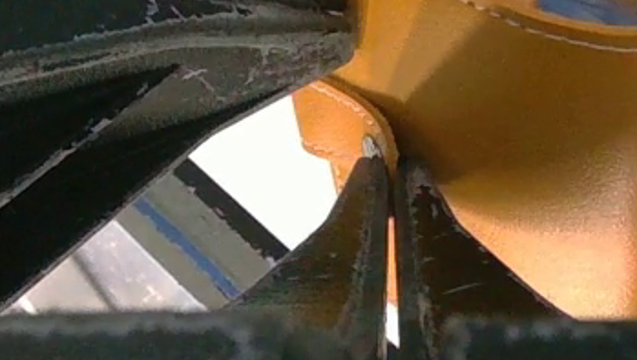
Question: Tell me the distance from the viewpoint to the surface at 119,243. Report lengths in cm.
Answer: 46.6 cm, roughly.

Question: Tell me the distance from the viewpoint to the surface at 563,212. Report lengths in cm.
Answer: 12.7 cm, roughly.

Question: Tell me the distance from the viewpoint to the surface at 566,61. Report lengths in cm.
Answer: 10.4 cm, roughly.

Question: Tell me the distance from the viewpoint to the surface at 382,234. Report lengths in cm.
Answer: 10.7 cm, roughly.

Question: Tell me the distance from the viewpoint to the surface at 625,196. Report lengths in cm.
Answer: 11.8 cm, roughly.

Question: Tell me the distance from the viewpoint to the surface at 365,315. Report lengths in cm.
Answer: 8.1 cm, roughly.

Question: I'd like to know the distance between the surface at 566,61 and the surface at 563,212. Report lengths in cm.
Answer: It comes to 3.2 cm.

